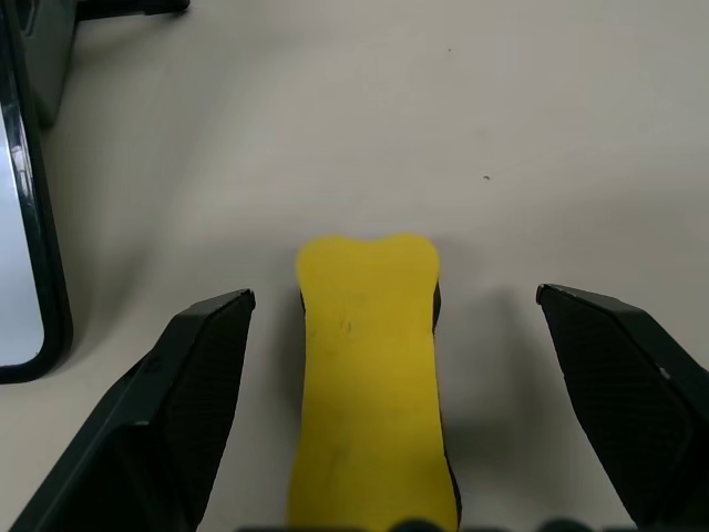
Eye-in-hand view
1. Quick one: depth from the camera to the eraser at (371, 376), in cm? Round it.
The eraser at (371, 376) sits about 9 cm away.
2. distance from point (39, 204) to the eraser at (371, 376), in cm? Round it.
It's about 9 cm.
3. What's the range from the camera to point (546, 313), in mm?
It's roughly 96 mm from the lens.
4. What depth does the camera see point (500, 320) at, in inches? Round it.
4 in or so.
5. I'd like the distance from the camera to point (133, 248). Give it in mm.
Estimated at 129 mm.
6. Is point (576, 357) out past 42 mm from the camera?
Yes
